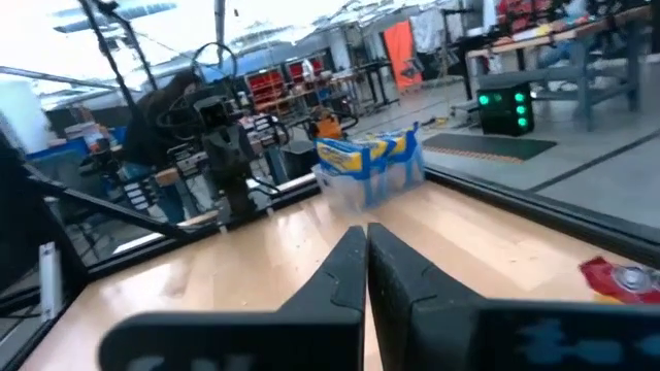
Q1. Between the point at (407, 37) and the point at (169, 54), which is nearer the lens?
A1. The point at (169, 54).

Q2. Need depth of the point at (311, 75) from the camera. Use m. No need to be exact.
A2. 4.5 metres.

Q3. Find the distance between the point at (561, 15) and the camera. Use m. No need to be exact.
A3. 3.0 metres.

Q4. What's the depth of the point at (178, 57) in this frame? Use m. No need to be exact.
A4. 4.0 metres.

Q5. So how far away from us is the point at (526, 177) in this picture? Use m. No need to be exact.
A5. 2.3 metres.

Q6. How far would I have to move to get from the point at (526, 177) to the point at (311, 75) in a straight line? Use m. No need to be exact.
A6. 3.0 metres.

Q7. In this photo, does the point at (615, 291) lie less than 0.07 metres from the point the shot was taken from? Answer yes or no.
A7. No.

